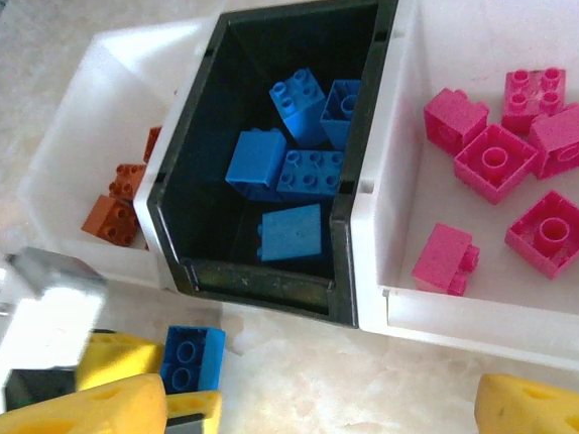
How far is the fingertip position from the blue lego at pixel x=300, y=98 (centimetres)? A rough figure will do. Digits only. 21
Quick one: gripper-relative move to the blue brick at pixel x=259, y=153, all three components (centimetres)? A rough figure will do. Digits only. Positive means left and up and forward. (4, 1, 20)
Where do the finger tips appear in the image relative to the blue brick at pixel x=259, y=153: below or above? below
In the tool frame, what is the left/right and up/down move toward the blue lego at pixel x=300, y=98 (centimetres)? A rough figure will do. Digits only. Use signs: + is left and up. (1, 5)
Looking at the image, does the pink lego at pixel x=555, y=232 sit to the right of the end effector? yes
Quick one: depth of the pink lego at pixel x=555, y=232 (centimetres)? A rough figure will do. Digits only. 20
